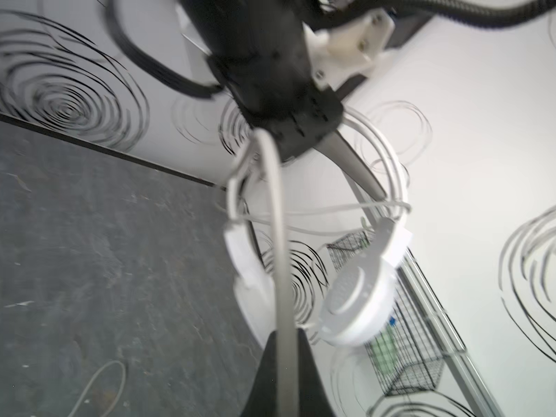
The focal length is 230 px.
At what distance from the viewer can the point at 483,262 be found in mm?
472

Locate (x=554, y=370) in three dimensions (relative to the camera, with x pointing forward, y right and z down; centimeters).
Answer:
(38.9, 48.1, 26.3)

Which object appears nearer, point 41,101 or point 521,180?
point 521,180

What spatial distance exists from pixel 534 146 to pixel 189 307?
79.2 centimetres

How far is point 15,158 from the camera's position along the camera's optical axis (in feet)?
1.446

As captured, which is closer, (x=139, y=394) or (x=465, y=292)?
(x=139, y=394)

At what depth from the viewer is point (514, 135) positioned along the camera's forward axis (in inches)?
18.59

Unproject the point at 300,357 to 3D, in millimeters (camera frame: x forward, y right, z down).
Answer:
(75, 7, 45)

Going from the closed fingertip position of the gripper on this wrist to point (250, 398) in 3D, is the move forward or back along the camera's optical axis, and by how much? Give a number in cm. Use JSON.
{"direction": "back", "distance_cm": 3.3}

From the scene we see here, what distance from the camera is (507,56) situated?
1.639ft

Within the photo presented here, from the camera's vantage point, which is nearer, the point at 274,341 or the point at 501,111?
the point at 274,341

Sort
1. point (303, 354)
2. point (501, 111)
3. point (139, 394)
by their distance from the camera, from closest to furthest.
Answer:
point (303, 354) → point (139, 394) → point (501, 111)

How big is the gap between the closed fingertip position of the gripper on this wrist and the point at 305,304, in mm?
678

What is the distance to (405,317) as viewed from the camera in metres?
0.525

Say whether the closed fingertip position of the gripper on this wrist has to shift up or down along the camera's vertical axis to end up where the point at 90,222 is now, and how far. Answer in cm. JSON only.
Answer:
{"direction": "up", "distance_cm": 2.5}

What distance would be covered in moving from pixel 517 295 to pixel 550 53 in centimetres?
46.2

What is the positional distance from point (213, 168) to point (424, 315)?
29.09 inches

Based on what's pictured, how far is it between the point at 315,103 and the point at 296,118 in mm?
17

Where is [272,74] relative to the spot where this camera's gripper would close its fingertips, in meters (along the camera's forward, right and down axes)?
(0.046, -0.005, -0.126)

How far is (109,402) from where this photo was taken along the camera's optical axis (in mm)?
369

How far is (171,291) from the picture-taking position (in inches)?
20.72

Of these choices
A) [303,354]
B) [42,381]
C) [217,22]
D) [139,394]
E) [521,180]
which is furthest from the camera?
[521,180]

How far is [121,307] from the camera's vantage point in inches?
17.44

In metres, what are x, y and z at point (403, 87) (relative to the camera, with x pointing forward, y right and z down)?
(0.641, 0.355, -0.320)

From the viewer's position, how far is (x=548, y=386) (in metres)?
0.391

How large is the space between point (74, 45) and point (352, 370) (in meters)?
0.918

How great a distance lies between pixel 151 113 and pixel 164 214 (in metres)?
0.246
